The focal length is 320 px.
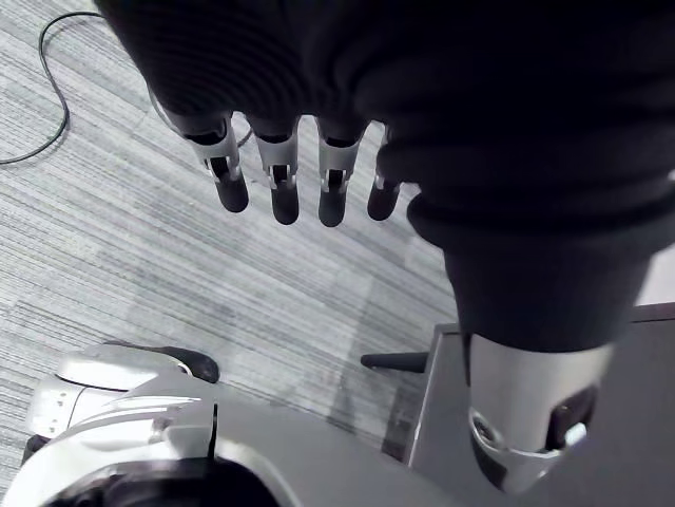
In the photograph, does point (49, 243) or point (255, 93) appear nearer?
point (255, 93)

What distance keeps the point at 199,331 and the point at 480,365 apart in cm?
62.0

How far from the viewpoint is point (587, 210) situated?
0.04m

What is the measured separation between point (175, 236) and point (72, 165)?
0.20 m

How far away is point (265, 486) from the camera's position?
0.325ft

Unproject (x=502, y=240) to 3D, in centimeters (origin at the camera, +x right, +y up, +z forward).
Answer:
(2.4, 0.3, 4.8)

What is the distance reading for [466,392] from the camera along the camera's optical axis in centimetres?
40.4

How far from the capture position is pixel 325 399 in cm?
67.9

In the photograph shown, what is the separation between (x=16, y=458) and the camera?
46.0 centimetres

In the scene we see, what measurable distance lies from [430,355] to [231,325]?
0.38 m

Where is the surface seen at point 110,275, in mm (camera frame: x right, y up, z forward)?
(-412, -24, 553)

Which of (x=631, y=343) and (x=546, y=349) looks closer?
(x=546, y=349)

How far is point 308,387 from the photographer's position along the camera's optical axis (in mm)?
667

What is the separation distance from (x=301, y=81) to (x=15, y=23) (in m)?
0.84

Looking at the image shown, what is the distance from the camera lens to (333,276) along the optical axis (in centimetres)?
73.7

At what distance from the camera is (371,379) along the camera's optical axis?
732 mm

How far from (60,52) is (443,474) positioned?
91.8cm

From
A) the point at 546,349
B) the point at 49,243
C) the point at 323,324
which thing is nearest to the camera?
the point at 546,349

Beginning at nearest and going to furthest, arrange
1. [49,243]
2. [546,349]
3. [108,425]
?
1. [546,349]
2. [108,425]
3. [49,243]

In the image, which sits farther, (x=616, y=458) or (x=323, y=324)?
(x=323, y=324)

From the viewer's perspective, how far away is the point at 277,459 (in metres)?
0.10

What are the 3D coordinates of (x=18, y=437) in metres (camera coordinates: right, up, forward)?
(-0.496, -0.266, 0.465)

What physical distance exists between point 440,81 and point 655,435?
13.11 inches
